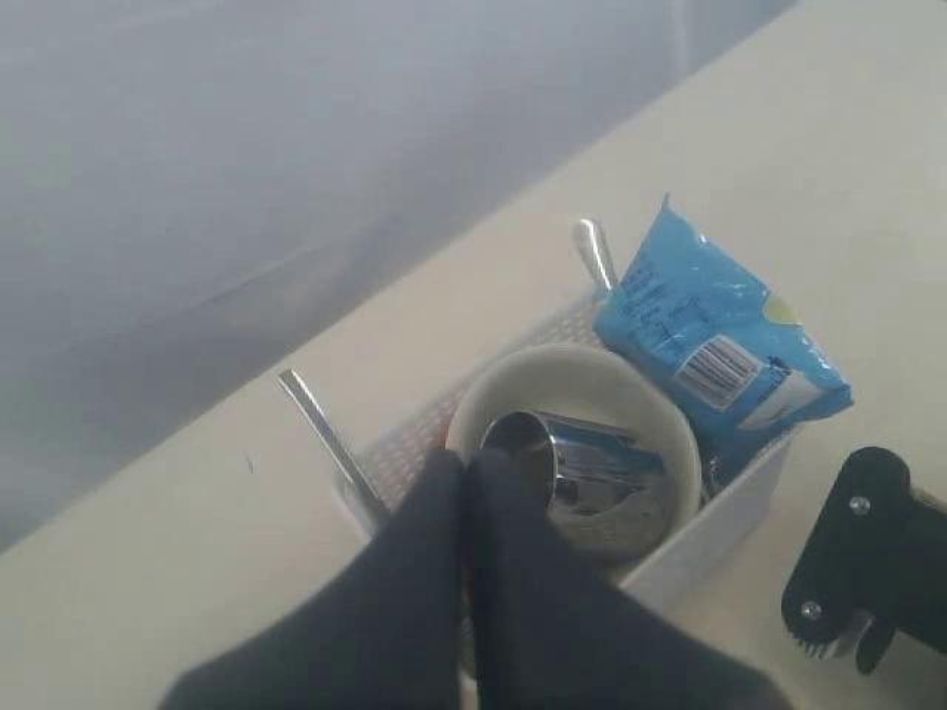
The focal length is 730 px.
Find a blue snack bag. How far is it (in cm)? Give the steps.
Location: (702, 326)
Edges: (641, 245), (778, 434)
Span in pixels = sqrt((778 - 641)^2 + (434 - 245)^2) = 233 px
Physical span ≈ 10.8 cm
Depth = focal length * physical span / span in pixels = 730 * 10.8 / 233 = 33.8 cm
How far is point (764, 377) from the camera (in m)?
0.315
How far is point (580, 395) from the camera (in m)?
0.386
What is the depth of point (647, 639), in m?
0.064
